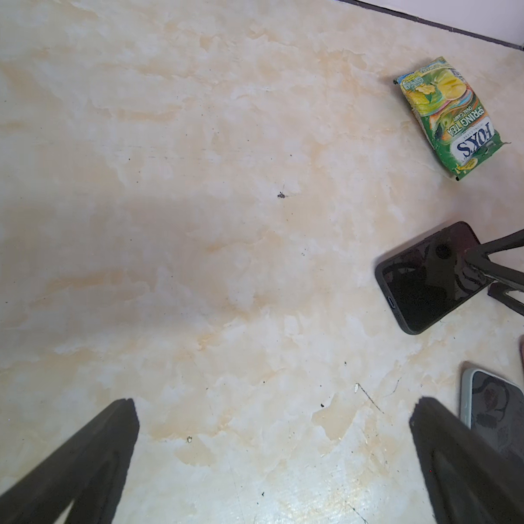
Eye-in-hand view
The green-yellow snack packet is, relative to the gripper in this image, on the right.
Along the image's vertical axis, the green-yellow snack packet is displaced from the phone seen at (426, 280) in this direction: up.
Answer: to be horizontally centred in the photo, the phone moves left.
